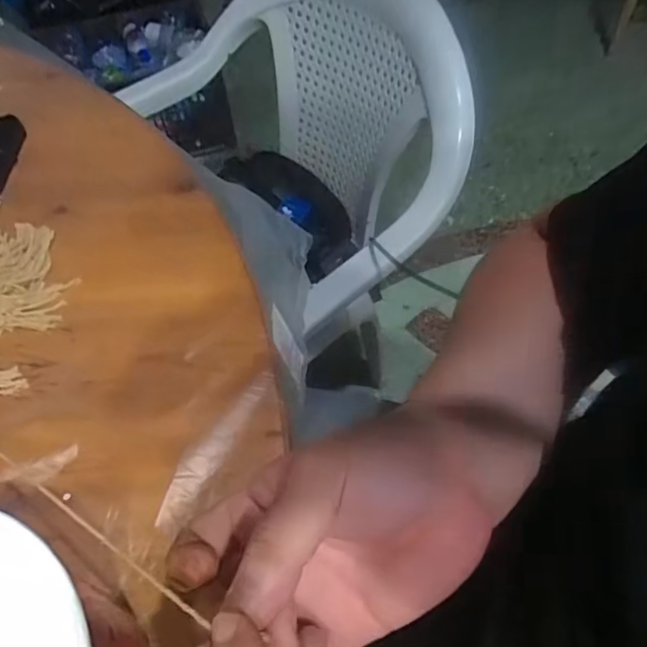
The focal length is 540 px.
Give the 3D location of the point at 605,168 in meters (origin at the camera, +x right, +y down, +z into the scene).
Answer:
(0.848, -0.464, 1.648)

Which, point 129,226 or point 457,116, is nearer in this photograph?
point 129,226

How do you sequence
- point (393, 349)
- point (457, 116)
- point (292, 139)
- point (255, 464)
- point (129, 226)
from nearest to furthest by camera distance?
point (255, 464), point (129, 226), point (457, 116), point (292, 139), point (393, 349)

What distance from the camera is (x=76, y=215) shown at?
1.669 feet

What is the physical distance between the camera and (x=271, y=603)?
186 mm

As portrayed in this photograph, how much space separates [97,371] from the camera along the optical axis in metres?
0.41

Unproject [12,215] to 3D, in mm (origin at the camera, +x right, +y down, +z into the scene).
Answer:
(-285, -98, 497)

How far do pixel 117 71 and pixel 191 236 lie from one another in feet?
3.92

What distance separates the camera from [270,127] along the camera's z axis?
56.79 inches

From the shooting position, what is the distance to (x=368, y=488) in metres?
0.21

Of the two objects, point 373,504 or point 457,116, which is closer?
point 373,504

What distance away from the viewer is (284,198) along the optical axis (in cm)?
97.0

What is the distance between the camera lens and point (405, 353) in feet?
4.30

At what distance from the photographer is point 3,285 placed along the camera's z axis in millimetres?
437

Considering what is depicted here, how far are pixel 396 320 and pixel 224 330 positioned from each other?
94.5 cm

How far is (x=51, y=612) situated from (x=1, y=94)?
584 millimetres

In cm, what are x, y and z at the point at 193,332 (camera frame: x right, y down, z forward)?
(-10.5, 0.7, 43.2)

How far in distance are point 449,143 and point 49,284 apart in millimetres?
475

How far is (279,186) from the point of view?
0.96 m

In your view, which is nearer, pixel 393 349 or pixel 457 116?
pixel 457 116

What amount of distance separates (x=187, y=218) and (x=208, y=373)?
0.16 m

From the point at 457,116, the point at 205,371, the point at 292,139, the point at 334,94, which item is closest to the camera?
the point at 205,371

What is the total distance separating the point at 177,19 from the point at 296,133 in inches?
32.82
